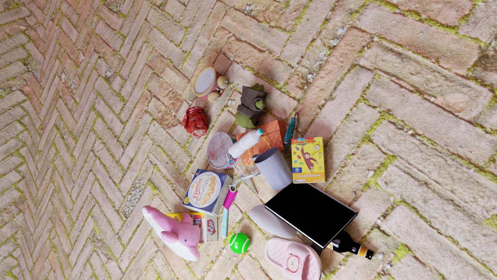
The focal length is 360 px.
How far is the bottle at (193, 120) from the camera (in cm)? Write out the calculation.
Endpoints: (196, 106), (197, 138)
Actual span: about 12.2 cm
Apparent span = sqrt((197 - 196)^2 + (138 - 106)^2) = 32 px
Distance from the camera = focal length * actual span / apparent span = 360 * 12.2 / 32 = 137.2 cm
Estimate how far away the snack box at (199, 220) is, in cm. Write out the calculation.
Endpoints: (170, 217), (217, 217)
Actual span: about 17.2 cm
Apparent span = 217 - 170 = 47 px
Distance from the camera = focal length * actual span / apparent span = 360 * 17.2 / 47 = 131.7 cm
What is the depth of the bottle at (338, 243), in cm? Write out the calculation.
Endpoints: (311, 246), (372, 251)
Actual span: about 16.3 cm
Apparent span = sqrt((372 - 311)^2 + (251 - 246)^2) = 61 px
Distance from the camera = focal length * actual span / apparent span = 360 * 16.3 / 61 = 96.2 cm
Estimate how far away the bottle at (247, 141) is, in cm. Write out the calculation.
Endpoints: (230, 154), (262, 129)
Actual span: about 12.9 cm
Apparent span = sqrt((262 - 230)^2 + (154 - 129)^2) = 41 px
Distance from the camera = focal length * actual span / apparent span = 360 * 12.9 / 41 = 113.3 cm
